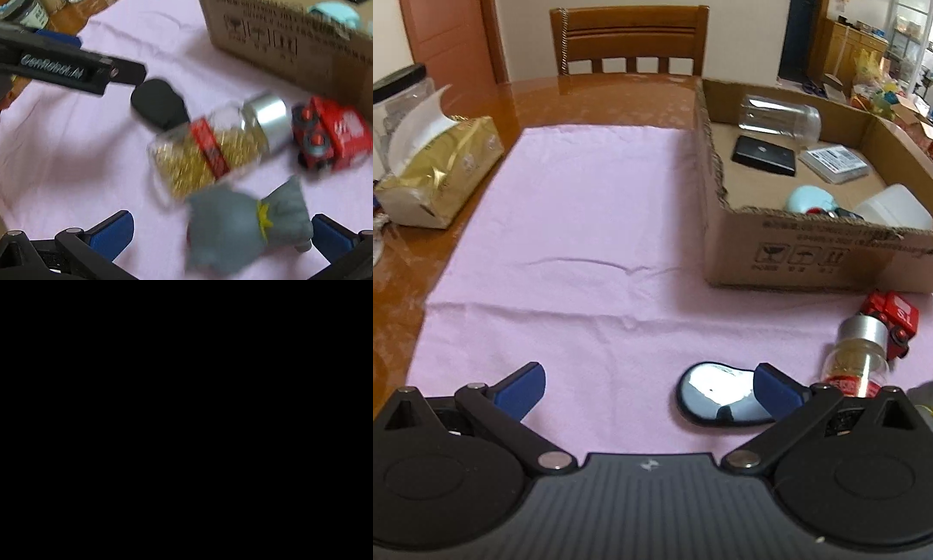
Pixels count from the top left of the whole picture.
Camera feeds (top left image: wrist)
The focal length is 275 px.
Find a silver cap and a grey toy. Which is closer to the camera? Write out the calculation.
Silver cap: pixel (271, 121), depth ~ 17.0 cm
Grey toy: pixel (251, 230), depth ~ 13.4 cm
Compare the depths: 13.4 < 17.0
Closer: grey toy
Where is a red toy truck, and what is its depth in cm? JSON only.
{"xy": [336, 134], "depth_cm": 17.0}
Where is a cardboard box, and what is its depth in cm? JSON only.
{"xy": [343, 56], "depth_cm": 16.3}
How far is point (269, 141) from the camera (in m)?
0.170
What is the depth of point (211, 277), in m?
0.169
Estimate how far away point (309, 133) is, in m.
0.174
